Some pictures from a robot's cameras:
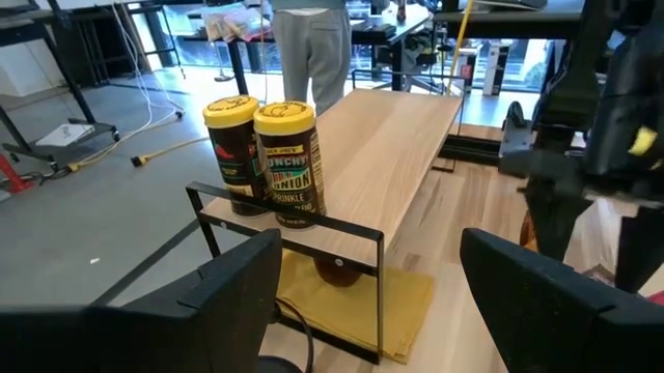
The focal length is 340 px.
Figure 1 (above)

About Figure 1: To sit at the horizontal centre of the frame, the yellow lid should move right.
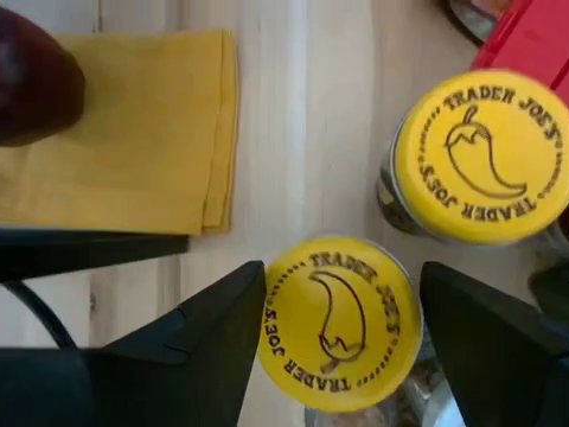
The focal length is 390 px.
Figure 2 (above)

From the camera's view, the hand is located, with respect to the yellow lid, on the left.
